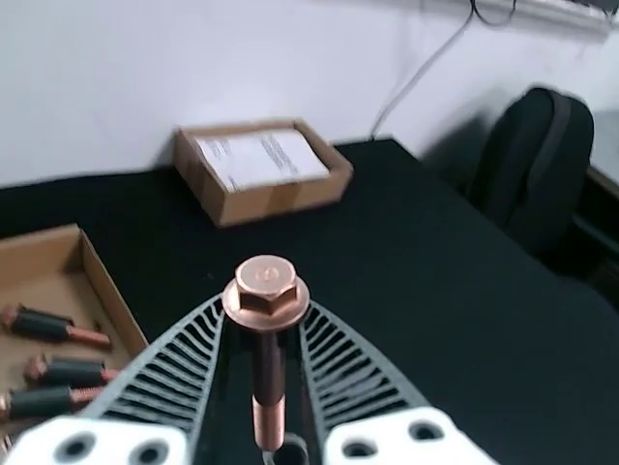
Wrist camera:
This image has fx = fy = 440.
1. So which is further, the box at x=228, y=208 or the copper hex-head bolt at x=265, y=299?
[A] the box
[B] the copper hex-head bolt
[A] the box
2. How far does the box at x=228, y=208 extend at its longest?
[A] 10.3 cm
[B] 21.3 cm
[B] 21.3 cm
